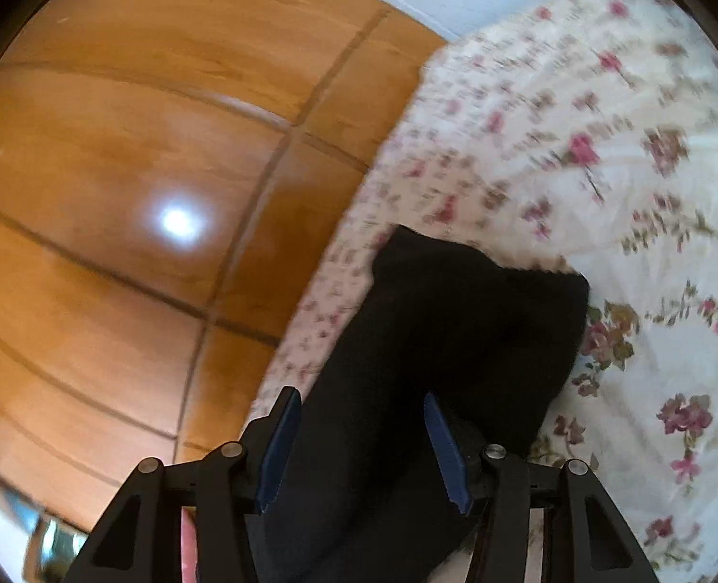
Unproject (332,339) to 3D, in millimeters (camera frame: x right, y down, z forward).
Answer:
(-30, 53, 321)

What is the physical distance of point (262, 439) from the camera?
7.9 cm

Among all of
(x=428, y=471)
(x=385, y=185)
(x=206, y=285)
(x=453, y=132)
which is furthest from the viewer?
(x=206, y=285)

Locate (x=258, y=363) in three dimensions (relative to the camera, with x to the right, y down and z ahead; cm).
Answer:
(-21.3, 15.0, 58.1)

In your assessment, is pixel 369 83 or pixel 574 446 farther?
pixel 369 83

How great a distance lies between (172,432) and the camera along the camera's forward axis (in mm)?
577

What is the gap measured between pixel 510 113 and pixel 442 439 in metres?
0.243

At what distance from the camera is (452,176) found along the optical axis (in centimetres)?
23.6

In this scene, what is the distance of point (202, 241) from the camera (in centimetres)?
47.6

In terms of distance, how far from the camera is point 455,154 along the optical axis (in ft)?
0.812

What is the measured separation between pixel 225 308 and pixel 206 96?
1.349 ft

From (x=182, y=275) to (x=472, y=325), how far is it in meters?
0.533

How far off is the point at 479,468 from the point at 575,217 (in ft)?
0.397

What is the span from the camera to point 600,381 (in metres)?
0.076

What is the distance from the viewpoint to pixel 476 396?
0.099m

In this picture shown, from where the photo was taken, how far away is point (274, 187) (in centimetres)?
48.4

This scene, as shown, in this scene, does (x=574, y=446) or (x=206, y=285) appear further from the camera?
(x=206, y=285)

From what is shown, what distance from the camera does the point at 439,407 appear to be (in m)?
0.097

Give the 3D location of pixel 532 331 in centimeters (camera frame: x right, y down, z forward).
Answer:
(6.7, 1.4, 9.9)

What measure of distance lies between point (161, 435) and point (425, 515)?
775 millimetres

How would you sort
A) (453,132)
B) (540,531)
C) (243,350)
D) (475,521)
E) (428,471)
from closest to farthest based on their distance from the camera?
(540,531) < (475,521) < (428,471) < (453,132) < (243,350)

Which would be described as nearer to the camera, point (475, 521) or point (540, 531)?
point (540, 531)

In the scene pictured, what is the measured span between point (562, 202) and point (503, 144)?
91mm
